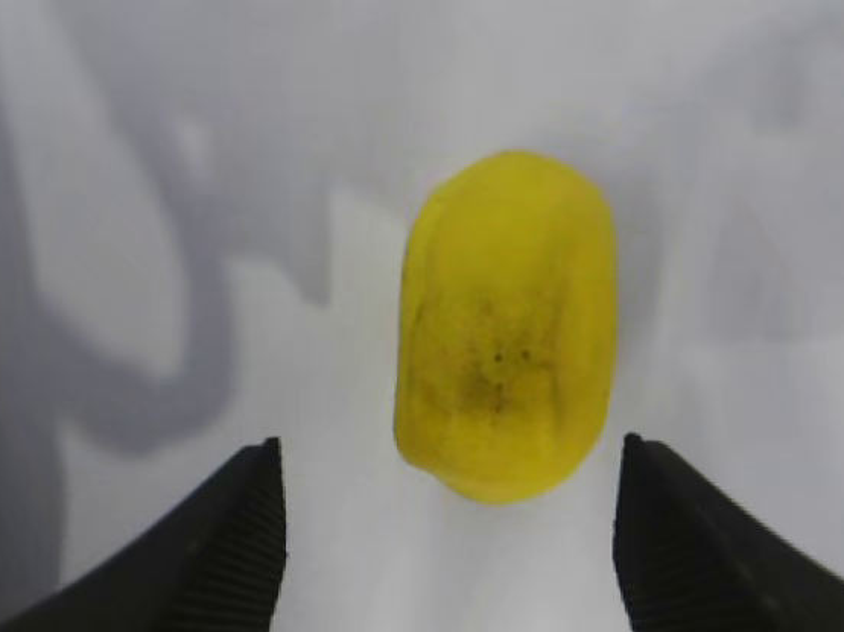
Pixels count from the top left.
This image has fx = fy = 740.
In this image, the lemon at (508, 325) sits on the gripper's right.
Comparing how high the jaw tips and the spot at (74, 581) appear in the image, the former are higher.
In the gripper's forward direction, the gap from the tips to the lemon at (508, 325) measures 2.1 centimetres.
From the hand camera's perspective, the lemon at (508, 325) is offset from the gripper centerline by 2.1 centimetres up.
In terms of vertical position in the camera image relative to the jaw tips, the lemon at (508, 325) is further up.
